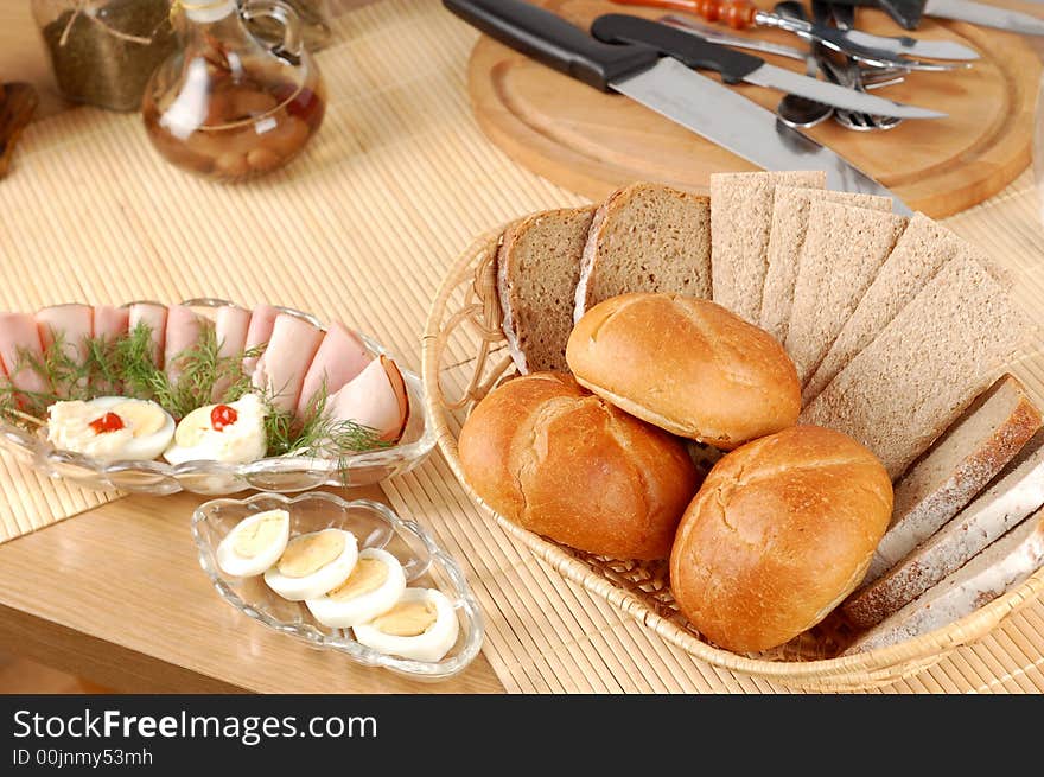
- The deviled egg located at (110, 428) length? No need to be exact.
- approximately 2 inches
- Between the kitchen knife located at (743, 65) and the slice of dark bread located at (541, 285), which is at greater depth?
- the kitchen knife
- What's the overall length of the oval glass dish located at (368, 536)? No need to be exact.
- approximately 5 inches
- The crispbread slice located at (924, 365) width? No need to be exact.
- approximately 2 inches
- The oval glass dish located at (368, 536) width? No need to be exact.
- approximately 3 inches
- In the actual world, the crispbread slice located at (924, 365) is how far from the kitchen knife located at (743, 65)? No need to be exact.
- approximately 11 inches
